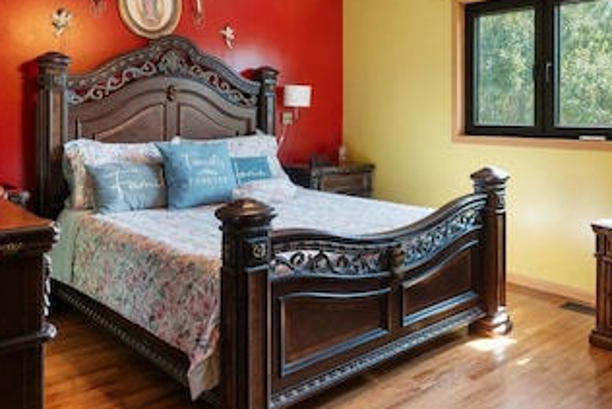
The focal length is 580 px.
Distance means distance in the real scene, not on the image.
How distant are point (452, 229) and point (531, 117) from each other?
4.59ft

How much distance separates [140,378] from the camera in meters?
3.02

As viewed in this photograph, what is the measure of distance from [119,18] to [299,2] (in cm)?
155

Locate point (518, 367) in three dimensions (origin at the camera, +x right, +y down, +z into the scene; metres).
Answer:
(1.06, 0.79, 2.86)

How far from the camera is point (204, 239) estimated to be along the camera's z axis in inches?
112

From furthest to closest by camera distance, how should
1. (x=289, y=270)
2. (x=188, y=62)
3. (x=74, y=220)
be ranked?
(x=188, y=62) > (x=74, y=220) > (x=289, y=270)

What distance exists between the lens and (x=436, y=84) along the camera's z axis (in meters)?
4.42

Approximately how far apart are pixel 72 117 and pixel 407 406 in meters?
2.74

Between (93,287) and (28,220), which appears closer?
(28,220)

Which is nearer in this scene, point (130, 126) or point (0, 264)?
point (0, 264)

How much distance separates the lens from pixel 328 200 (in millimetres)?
3901

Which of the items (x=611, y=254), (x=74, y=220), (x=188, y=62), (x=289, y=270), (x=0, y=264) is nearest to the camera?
(x=0, y=264)

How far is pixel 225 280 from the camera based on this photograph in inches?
87.2

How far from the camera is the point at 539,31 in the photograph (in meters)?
3.71

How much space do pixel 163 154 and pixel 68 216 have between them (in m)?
0.62

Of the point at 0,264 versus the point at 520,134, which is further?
the point at 520,134

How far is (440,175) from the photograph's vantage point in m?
4.53

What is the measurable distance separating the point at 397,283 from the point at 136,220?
1.45 meters

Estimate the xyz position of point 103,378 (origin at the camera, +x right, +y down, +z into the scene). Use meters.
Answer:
(-0.92, 0.79, 3.04)

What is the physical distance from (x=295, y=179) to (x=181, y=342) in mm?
2384

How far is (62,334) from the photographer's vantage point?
12.0 ft

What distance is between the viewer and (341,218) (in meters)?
3.29

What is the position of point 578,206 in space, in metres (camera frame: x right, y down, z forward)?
(1.78, 0.02, 3.58)
